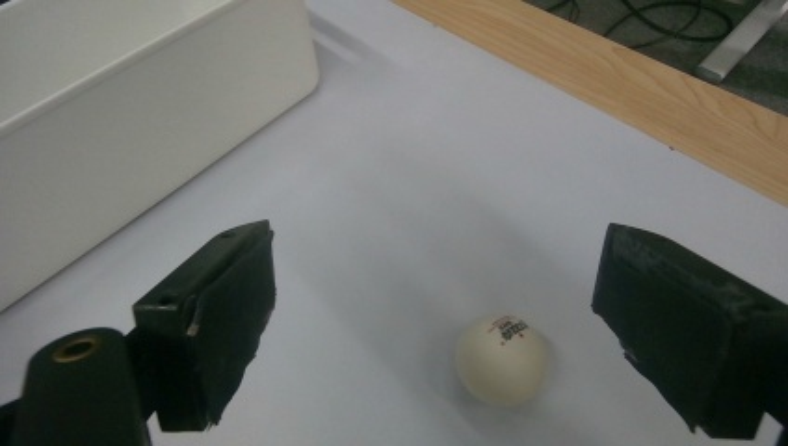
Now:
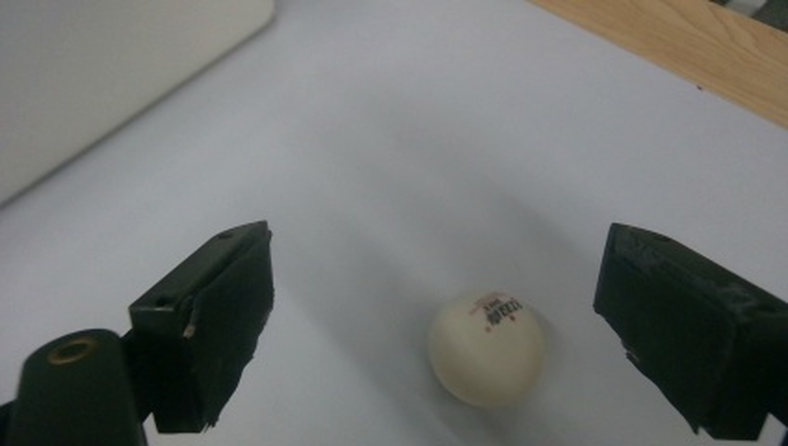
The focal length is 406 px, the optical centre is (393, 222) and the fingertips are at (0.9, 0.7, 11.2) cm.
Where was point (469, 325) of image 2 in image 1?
[487, 341]
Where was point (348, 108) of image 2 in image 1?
[380, 162]
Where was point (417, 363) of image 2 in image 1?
[443, 374]
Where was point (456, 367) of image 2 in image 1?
[478, 373]
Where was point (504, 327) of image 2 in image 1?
[515, 342]
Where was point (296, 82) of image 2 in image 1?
[337, 141]
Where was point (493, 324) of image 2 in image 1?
[506, 339]
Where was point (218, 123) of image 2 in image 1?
[271, 176]
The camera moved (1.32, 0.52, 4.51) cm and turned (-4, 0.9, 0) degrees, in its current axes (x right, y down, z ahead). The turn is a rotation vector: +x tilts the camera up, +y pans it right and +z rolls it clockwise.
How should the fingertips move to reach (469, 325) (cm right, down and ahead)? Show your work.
In image 1: (487, 341)
Lens distortion: small
Corrected for the turn = (487, 341) rotated by (4, -0.9, 0) degrees = (479, 310)
Disparity in y = 310 − 325 = -15 px
Pixels from centre = 310 − 222 = 88 px
Depth = (focal length × move down − pixels from centre × move ahead) / disparity = (406 × 0.52 − 88 × 4.51) / (-15) = (211.12 − 396.88) / (-15) = -185.76 / (-15) = 12.4 cm
Right of the camera = (x − centre x) × depth / focal length = (469 − 393) × 12.4 / 406 = 2.3 cm
Down from the camera = (y − centre y) × depth / focal length = (325 − 222) × 12.4 / 406 = 3.1 cm
Offset = (right, down, depth) − fingertips = (2.3, 3.1, 12.4) − (0.9, 0.7, 11.2) = (1.4, 2.4, 1.2) cm
Is that point where the fingertips would close? no
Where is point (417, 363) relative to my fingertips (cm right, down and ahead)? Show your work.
In image 1: (443, 374)
Lens distortion: small
Corrected for the turn = (443, 374) rotated by (4, -0.9, 0) degrees = (435, 342)
Disparity in y = 342 − 363 = -21 px
Pixels from centre = 342 − 222 = 120 px
Depth = (focal length × move down − pixels from centre × move ahead) / disparity = (406 × 0.52 − 120 × 4.51) / (-21) = (211.12 − 541.2) / (-21) = -330.08 / (-21) = 15.7 cm
Right of the camera = (x − centre x) × depth / focal length = (417 − 393) × 15.7 / 406 = 0.9 cm
Down from the camera = (y − centre y) × depth / focal length = (363 − 222) × 15.7 / 406 = 5.5 cm
Offset = (right, down, depth) − fingertips = (0.9, 5.5, 15.7) − (0.9, 0.7, 11.2) = (0.0, 4.8, 4.5) cm
Is that point where the fingertips would close? no
